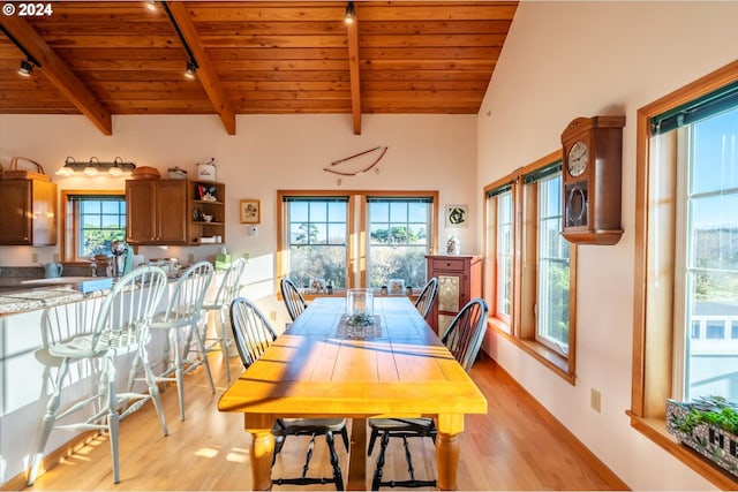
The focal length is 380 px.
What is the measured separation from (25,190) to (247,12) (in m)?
3.41

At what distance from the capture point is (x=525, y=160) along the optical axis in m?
3.24

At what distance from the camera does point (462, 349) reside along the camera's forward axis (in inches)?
84.1

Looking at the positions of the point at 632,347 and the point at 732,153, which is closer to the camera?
the point at 732,153

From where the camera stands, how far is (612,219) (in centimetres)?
201

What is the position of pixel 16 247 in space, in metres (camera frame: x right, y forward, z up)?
(-4.41, 4.73, -0.01)

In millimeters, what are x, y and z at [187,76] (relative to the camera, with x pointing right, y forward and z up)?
(-1906, 3961, 1779)

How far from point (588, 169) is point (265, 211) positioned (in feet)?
12.3

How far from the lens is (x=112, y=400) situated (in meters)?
2.07

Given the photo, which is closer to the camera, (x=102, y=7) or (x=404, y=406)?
(x=404, y=406)

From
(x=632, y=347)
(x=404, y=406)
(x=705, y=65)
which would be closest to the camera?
(x=404, y=406)

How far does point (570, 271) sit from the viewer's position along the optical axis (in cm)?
252

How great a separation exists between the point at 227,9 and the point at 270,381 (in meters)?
3.57

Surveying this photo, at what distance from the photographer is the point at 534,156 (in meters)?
3.04

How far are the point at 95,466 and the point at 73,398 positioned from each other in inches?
16.7

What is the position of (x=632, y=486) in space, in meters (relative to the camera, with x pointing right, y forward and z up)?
(1.31, 1.87, -1.20)

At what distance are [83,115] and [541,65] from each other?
527 cm

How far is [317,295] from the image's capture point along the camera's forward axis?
15.9ft

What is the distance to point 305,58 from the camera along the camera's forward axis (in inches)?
159

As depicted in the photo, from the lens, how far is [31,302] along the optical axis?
79.3 inches

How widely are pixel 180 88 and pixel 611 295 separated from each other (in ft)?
15.5

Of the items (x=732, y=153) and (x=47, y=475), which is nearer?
(x=732, y=153)

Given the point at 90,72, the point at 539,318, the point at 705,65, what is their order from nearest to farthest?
the point at 705,65
the point at 539,318
the point at 90,72
